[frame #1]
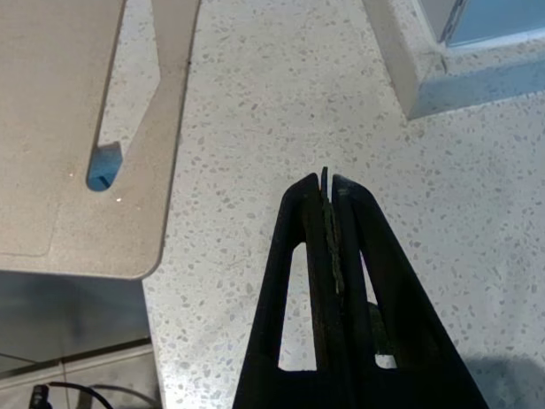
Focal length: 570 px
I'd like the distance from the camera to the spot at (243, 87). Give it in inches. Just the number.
13.2
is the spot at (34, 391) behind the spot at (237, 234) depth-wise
Yep
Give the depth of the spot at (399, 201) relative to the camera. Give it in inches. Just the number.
12.2
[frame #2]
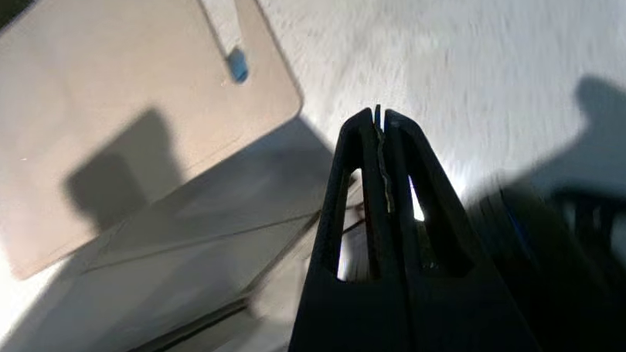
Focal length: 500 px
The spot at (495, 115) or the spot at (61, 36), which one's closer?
spot at (495, 115)
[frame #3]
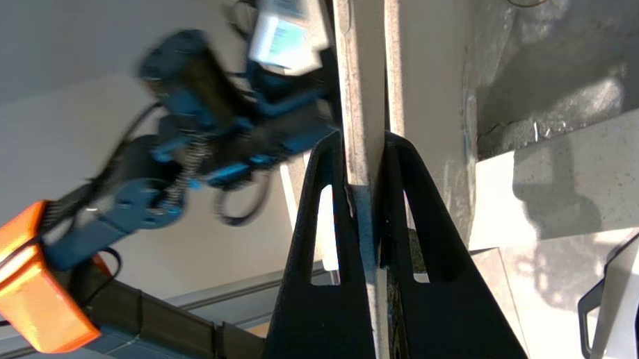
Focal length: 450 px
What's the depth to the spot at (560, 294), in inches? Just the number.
52.2
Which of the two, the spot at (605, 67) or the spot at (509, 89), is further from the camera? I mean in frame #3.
spot at (509, 89)
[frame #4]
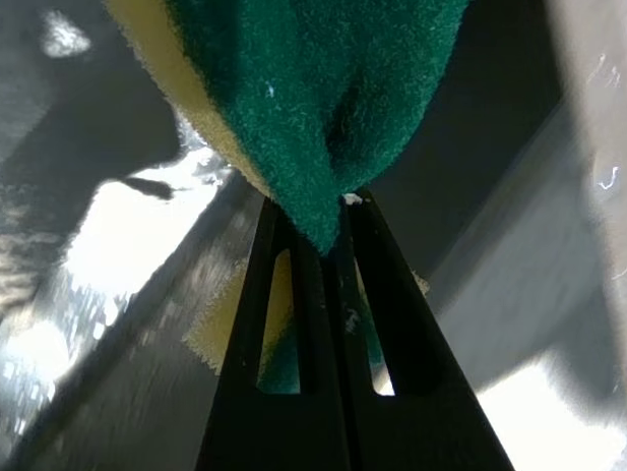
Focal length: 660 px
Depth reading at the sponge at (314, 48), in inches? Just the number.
3.5
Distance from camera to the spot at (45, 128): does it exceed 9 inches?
Yep
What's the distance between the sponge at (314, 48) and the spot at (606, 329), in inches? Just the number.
7.8
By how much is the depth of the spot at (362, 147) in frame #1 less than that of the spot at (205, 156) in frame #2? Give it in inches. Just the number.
4.5
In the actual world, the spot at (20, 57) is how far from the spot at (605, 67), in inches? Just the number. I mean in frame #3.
33.0
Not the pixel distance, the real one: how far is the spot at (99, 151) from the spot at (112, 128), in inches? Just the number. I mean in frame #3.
1.7
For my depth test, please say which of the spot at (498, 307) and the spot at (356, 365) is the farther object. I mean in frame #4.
spot at (498, 307)
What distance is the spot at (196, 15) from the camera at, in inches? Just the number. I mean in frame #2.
16.8
